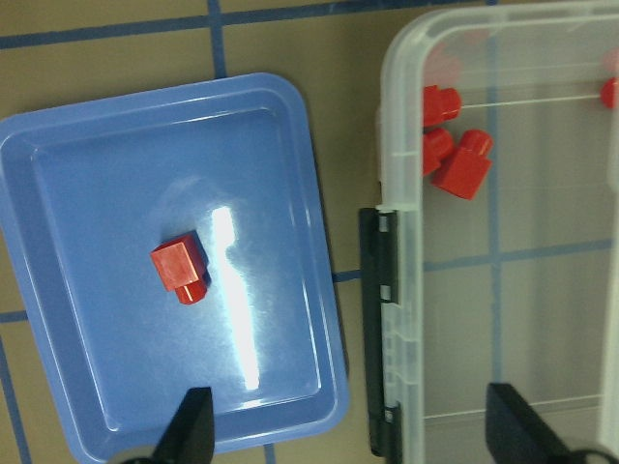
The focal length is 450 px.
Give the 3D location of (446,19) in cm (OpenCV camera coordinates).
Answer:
(6.9, -11.0, 23.0)

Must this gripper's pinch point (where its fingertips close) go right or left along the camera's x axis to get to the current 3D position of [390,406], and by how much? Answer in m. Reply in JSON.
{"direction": "right", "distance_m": 0.036}

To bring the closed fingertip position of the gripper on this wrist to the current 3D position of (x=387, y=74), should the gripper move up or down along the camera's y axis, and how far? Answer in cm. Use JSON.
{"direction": "up", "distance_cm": 14.2}

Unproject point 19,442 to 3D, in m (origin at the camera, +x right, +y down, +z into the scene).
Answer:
(-0.283, 0.202, 0.432)

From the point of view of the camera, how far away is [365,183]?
1.352ft

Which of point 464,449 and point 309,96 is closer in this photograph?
point 309,96

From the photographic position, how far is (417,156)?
24.0 cm

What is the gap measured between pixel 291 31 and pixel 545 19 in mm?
211

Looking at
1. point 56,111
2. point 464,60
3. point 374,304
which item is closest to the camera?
point 374,304

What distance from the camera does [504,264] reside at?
43.4cm

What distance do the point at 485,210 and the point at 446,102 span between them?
0.11 metres

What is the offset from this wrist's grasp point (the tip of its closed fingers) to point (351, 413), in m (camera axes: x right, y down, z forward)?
(0.027, 0.123, 0.291)

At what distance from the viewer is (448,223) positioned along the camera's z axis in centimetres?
42.2

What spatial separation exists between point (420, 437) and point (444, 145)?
0.23 metres

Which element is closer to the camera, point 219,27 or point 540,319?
point 219,27

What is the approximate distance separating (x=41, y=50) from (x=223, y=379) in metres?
0.33

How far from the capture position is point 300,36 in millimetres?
385

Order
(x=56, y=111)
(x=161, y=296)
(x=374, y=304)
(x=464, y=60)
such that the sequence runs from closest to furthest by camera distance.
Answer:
(x=374, y=304) < (x=464, y=60) < (x=56, y=111) < (x=161, y=296)

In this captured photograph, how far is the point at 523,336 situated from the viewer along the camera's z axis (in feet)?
1.47

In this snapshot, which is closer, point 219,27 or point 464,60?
point 464,60

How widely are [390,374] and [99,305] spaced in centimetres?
28.2

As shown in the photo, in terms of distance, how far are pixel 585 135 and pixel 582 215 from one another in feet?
0.24

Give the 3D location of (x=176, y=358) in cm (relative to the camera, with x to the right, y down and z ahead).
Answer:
(-12.9, 11.8, 42.7)

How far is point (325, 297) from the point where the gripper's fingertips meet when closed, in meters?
0.24

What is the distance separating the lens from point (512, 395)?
13.3 centimetres

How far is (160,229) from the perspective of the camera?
40.5 centimetres

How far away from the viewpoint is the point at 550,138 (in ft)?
1.36
